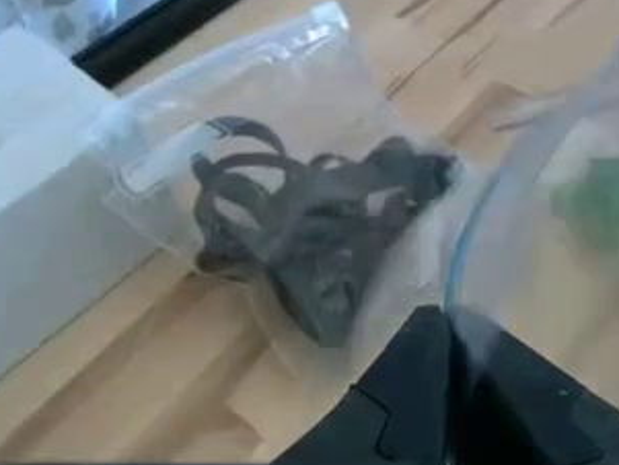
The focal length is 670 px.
Could you estimate how far point [274, 231] is from the camera? In cm, please. Round it. Format: JSON
Answer:
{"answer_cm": 28}
How far does point [451, 163] lie from the point of view of this shot? In cm, please. Round it. Format: JSON
Answer:
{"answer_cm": 29}
Which is at a greater distance from the camera, point [517, 33] or point [31, 46]? Format: JSON
Answer:
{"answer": "point [517, 33]"}
